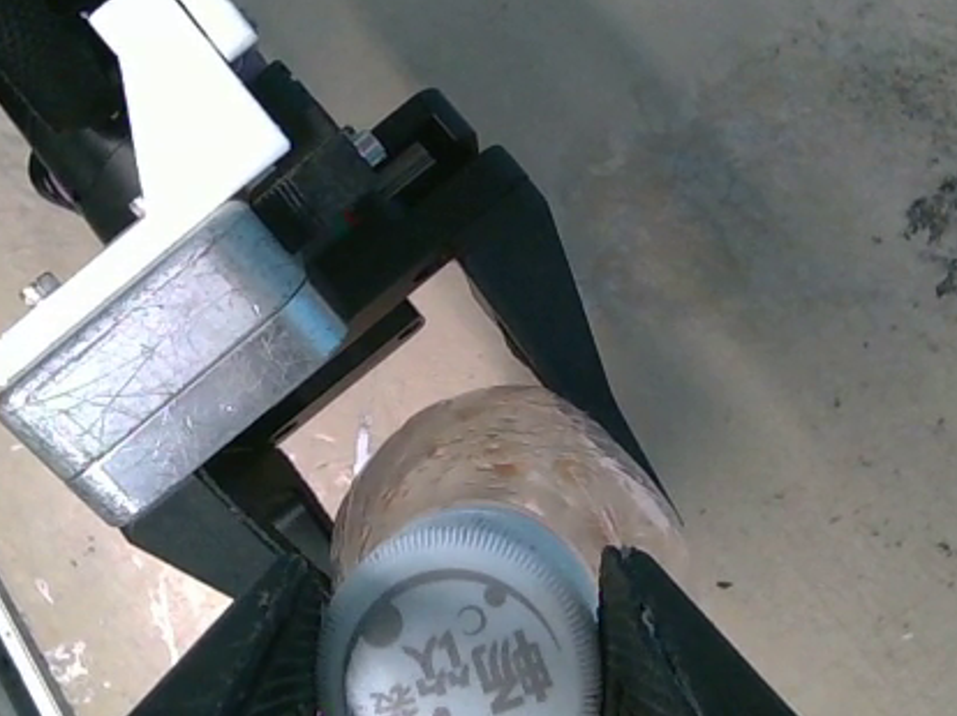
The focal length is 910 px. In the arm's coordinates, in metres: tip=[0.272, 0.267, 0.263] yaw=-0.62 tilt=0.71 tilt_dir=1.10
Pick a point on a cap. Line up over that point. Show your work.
Cap: pixel (458, 666)
Going straight down, the gripper lands at: (460, 598)
Gap right in the picture ~ 0.001 m
Gap up in the picture ~ -0.007 m
Picture right, in the arm's axes = (cos(yaw), sin(yaw)) = (cos(-0.62), sin(-0.62)) = (0.814, -0.581)
Picture up, in the arm's axes = (-sin(yaw), cos(yaw)) = (0.581, 0.814)
Move = gap right * picture right + gap up * picture up = 0.001 * (0.814, -0.581) + (-0.007) * (0.581, 0.814) = (-0.003, -0.006) m
New position = tip + move = (0.272, 0.267) + (-0.003, -0.006) = (0.269, 0.261) m
Length of the move = sqrt((-0.003)**2 + (-0.006)**2) = 0.007 m
Lined up already (within 0.02 m)? 0.007 < 0.02, so yes
